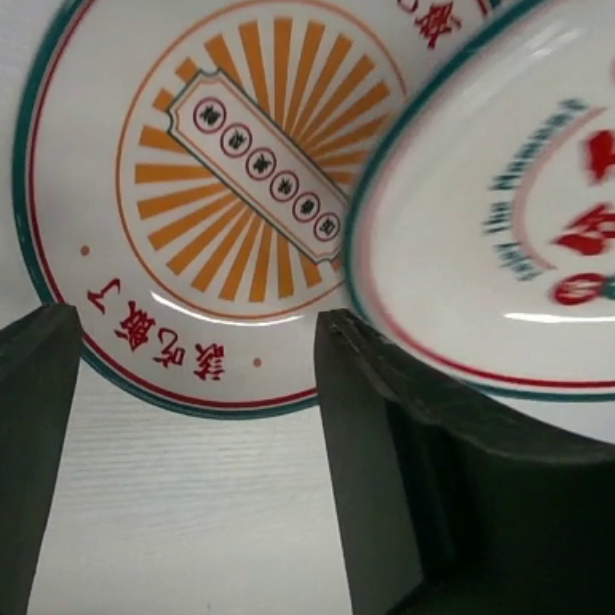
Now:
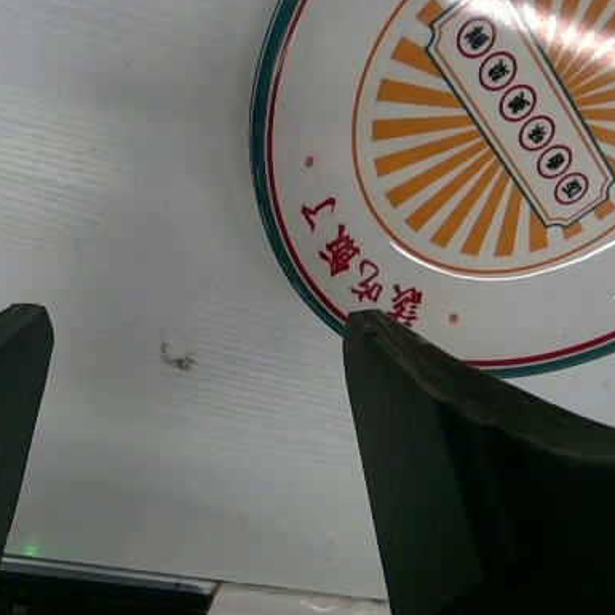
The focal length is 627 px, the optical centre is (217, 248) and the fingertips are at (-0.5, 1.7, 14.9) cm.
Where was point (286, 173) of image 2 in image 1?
[64, 266]
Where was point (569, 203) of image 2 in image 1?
[329, 240]
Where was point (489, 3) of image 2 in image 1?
[213, 86]
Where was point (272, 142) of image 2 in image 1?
[41, 241]
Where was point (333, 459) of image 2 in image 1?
[187, 523]
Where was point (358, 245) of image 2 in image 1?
[152, 316]
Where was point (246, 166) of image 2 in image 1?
[23, 268]
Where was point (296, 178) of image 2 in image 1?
[75, 268]
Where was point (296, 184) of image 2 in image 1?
[77, 274]
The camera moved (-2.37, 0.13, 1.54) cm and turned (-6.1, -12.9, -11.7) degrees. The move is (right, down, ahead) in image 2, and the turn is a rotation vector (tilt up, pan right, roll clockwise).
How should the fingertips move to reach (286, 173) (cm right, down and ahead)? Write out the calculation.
Match in image 1: (64, 266)
Lens distortion: small
With the camera's turn undone = (64, 266) rotated by (6.1, 12.9, 11.7) degrees = (213, 183)
Parallax in x = 213 − 286 = -73 px
Pixels from centre = 213 − 217 = -4 px
Depth = (focal length × move right − pixels from centre × move ahead) / parallax = (627 × (-2.37) − (-4) × 1.54) / (-73) = (-1485.99 − (-6.16)) / (-73) = -1479.83 / (-73) = 20.3 cm
Right of the camera = (x − centre x) × depth / focal length = (286 − 217) × 20.3 / 627 = 2.2 cm
Down from the camera = (y − centre y) × depth / focal length = (173 − 248) × 20.3 / 627 = -2.4 cm
Offset = (right, down, depth) − fingertips = (2.2, -2.4, 20.3) − (-0.5, 1.7, 14.9) = (2.7, -4.1, 5.4) cm
Between the fingers? no
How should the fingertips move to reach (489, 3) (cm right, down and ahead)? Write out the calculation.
Match in image 1: (213, 86)
Lens distortion: small
With the camera's turn undone = (213, 86) rotated by (6.1, 12.9, 11.7) degrees = (401, 24)
Parallax in x = 401 − 489 = -88 px
Pixels from centre = 401 − 217 = 184 px
Depth = (focal length × move right − pixels from centre × move ahead) / parallax = (627 × (-2.37) − 184 × 1.54) / (-88) = (-1485.99 − 283.36) / (-88) = -1769.35 / (-88) = 20.1 cm
Right of the camera = (x − centre x) × depth / focal length = (489 − 217) × 20.1 / 627 = 8.7 cm
Down from the camera = (y − centre y) × depth / focal length = (3 − 248) × 20.1 / 627 = -7.9 cm
Offset = (right, down, depth) − fingertips = (8.7, -7.9, 20.1) − (-0.5, 1.7, 14.9) = (9.2, -9.6, 5.2) cm
Between the fingers? no
